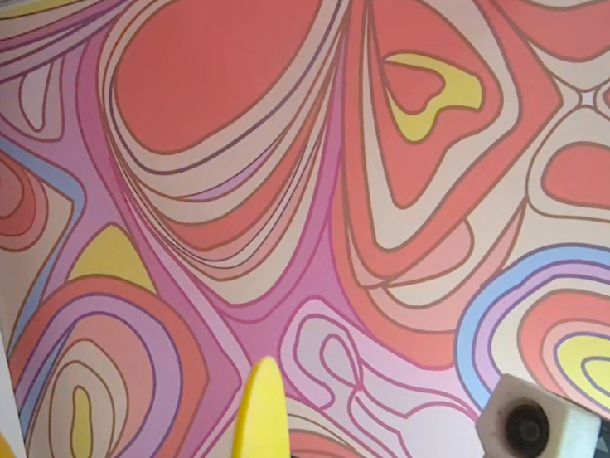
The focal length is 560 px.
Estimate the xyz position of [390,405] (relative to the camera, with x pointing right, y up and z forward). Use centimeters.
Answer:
(9.1, -18.6, 66.4)

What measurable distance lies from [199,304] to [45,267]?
205 millimetres

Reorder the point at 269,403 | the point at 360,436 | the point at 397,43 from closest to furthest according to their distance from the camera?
the point at 269,403 < the point at 397,43 < the point at 360,436

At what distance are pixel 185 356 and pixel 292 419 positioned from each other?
145mm

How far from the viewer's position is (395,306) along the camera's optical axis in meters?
0.652

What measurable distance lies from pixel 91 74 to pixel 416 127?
38.5 cm

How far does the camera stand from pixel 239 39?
63.1 centimetres

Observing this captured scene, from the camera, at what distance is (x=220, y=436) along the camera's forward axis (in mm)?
676

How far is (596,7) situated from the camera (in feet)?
2.029

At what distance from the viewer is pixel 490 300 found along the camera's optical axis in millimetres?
648

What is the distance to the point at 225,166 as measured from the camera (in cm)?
64.4

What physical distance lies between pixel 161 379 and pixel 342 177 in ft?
1.040

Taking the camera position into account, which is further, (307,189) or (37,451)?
(37,451)

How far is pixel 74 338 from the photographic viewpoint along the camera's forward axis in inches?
26.53

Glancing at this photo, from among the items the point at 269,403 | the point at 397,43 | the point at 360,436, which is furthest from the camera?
the point at 360,436

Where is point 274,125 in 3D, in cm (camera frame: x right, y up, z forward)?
(-3.9, 11.1, 63.7)

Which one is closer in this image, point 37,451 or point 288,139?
point 288,139

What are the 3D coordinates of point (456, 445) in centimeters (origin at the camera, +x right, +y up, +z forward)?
(16.1, -22.4, 66.6)

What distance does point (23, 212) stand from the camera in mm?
661

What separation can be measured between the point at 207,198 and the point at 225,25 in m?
0.189

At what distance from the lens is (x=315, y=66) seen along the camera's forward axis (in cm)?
63.0

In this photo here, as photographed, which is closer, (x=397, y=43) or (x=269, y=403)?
(x=269, y=403)

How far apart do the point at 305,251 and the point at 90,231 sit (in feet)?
0.871
